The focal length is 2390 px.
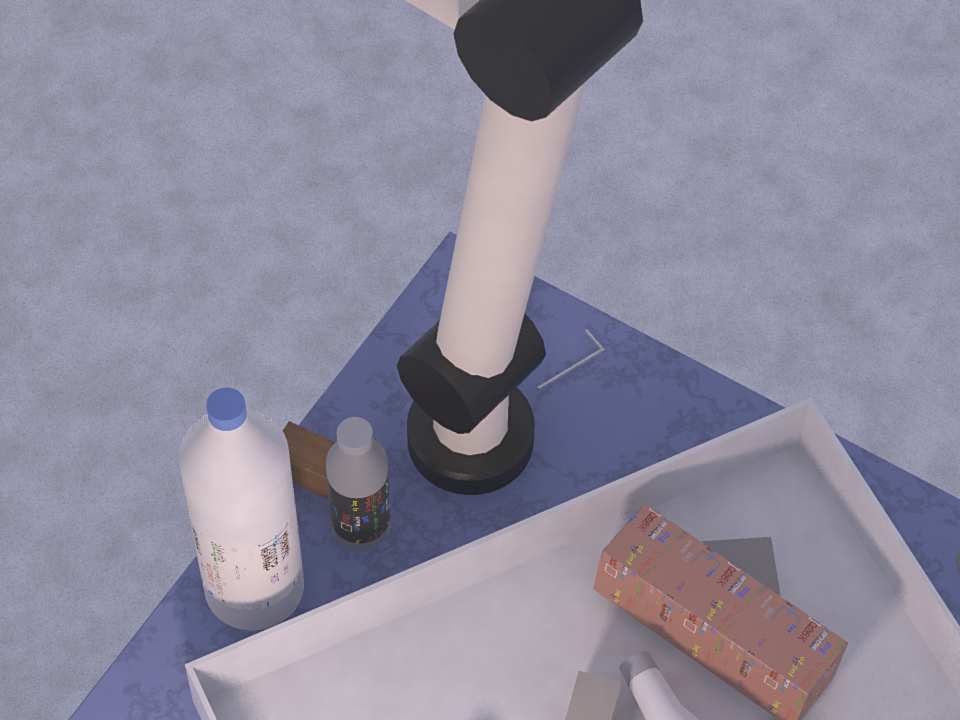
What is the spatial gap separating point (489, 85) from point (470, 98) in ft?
5.377

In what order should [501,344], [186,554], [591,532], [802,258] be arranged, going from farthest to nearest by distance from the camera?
[802,258] > [186,554] > [591,532] > [501,344]

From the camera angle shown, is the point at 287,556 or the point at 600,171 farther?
the point at 600,171

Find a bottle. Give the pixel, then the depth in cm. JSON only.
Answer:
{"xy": [358, 487], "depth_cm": 203.1}

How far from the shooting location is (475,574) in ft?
6.872

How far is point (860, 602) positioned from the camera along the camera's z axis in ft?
6.902

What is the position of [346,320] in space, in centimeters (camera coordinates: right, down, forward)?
(-17.1, -5.1, 307.1)

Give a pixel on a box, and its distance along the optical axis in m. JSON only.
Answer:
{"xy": [718, 615], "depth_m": 2.013}

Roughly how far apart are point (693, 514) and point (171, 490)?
973 mm

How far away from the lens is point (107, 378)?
302.2cm

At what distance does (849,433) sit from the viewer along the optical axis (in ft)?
9.807

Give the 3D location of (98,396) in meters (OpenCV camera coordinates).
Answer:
(-0.479, 0.046, 3.008)

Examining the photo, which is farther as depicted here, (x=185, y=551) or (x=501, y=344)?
(x=185, y=551)

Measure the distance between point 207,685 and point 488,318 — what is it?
0.402 meters

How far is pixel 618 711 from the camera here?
80.59 inches

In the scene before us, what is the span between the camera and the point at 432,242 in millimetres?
3137

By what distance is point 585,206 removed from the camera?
317.0 cm

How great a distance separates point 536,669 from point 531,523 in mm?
126

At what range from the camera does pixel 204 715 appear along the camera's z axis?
1.997 m
